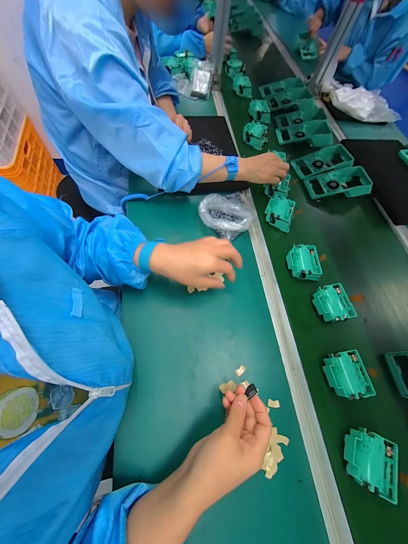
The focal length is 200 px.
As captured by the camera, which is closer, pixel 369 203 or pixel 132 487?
pixel 132 487

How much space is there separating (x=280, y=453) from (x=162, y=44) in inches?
55.09

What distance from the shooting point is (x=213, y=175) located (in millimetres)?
476

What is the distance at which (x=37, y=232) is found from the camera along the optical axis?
0.759ft

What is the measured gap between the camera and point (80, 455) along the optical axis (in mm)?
218

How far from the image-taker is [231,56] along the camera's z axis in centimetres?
94.0

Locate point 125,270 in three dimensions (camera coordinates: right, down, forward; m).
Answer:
(-0.131, -0.003, 0.332)

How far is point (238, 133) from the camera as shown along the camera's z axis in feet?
3.099

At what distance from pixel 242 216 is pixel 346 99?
917 millimetres

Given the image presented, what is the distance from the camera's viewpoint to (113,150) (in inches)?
17.29

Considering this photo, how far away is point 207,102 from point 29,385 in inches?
39.29

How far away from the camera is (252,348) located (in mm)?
397

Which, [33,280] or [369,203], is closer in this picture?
[33,280]

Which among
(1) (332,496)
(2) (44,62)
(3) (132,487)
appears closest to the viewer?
(3) (132,487)

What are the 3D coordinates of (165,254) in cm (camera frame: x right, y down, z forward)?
(-6.2, -2.9, 32.7)

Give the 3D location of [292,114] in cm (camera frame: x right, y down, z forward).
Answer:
(34.6, -61.3, 77.8)

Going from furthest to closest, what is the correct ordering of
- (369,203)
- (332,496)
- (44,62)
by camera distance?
(369,203) → (44,62) → (332,496)

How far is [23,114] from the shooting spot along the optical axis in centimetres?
111.3

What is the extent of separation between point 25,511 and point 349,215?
82.1cm

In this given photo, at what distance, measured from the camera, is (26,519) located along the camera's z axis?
0.169 m

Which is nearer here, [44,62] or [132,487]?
[132,487]

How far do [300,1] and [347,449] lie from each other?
2.765 meters

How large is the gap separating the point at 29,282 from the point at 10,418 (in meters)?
0.130
